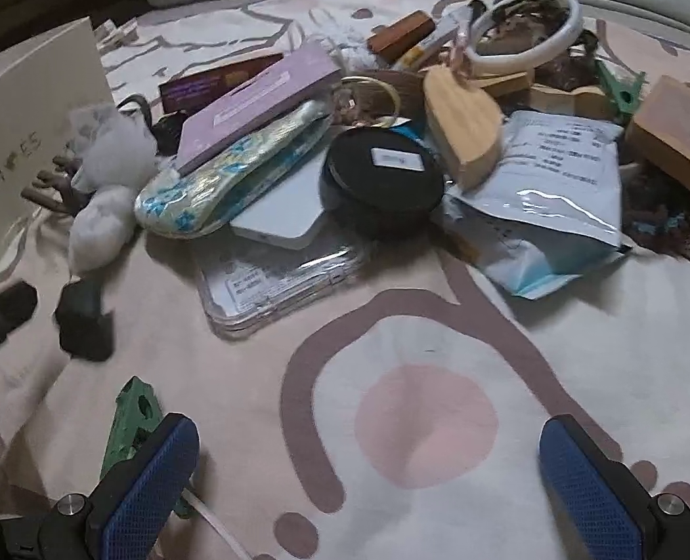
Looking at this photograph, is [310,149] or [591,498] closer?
[591,498]

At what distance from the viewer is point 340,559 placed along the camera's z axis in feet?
0.30

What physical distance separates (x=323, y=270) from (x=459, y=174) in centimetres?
6.4

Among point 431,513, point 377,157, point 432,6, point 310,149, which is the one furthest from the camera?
point 432,6

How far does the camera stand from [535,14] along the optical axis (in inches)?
7.80

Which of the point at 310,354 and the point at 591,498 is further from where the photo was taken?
the point at 310,354

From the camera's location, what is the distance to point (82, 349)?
0.490ft

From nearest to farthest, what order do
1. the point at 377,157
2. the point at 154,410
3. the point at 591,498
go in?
the point at 591,498
the point at 154,410
the point at 377,157

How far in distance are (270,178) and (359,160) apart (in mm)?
42

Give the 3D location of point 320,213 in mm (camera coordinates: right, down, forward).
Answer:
(-10, -26, 155)

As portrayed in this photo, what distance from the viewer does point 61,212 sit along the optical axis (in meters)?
0.22

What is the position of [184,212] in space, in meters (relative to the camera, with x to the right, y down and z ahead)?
(-0.065, -0.028, 0.154)

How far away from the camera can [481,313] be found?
0.14 metres

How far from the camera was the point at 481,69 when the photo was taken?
0.640 ft

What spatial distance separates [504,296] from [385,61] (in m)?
0.19

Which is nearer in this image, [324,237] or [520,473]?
[520,473]

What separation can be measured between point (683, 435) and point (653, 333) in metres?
0.04

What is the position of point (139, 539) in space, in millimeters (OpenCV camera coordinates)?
(-46, 55, 67)

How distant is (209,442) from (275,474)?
0.083 ft

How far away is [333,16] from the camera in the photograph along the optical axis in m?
0.39

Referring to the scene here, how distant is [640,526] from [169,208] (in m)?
0.19

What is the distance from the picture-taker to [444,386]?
0.403 ft

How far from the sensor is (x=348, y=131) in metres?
0.16
